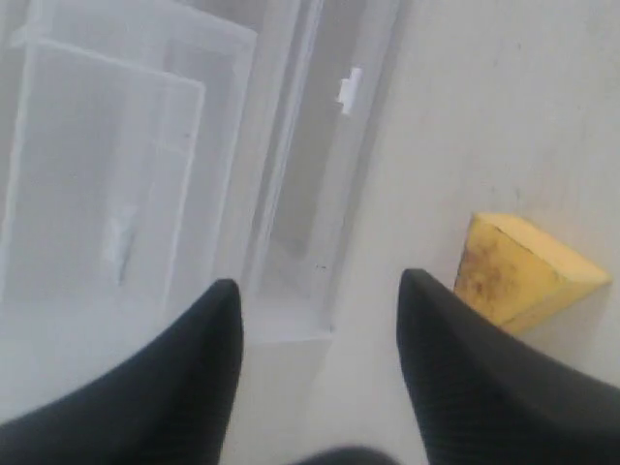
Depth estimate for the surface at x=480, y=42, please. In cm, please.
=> 27.2 cm from the camera.
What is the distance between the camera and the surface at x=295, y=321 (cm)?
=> Close to 35.7 cm.
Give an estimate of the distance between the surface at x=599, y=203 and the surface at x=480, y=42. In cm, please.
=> Roughly 11.7 cm.
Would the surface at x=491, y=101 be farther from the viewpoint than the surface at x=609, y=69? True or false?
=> True.
